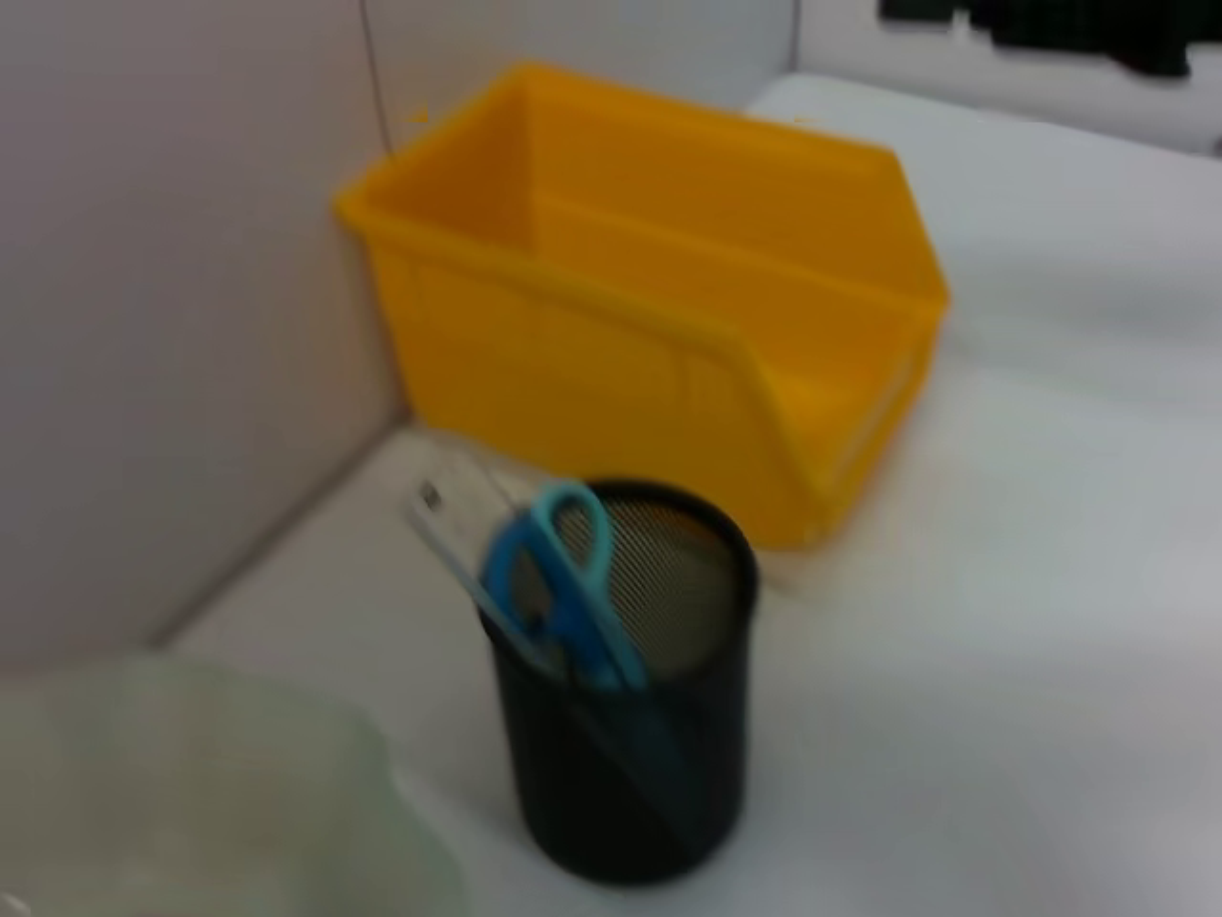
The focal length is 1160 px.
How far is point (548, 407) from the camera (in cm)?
48.4
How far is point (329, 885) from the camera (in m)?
0.363
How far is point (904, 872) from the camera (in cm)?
37.5
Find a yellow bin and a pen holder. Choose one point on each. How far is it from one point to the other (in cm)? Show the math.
Yellow bin: at (707, 363), depth ≈ 41.2 cm
Pen holder: at (625, 774), depth ≈ 33.9 cm
Offset across the image ≈ 13.0 cm
Depth offset = 41.2 - 33.9 = 7.3 cm
Straight-line distance = √(offset across the image² + depth offset²) = √(13.0² + 7.3²) = 14.9 cm
